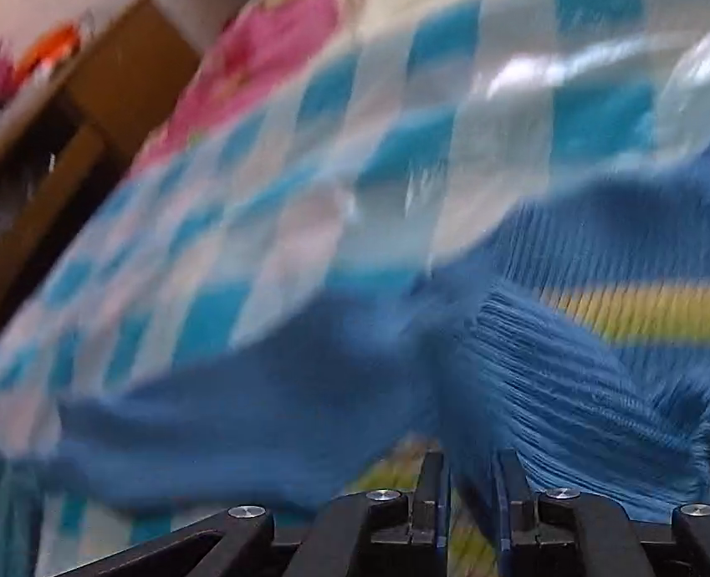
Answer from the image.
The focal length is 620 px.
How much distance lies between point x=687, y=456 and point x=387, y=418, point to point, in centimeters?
~12 centimeters
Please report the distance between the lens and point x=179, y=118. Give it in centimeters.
~80 centimeters
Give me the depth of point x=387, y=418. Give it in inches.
~9 inches
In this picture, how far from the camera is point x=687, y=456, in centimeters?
~14 centimeters
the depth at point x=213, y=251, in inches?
~16 inches
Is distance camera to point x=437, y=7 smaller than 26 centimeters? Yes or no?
no
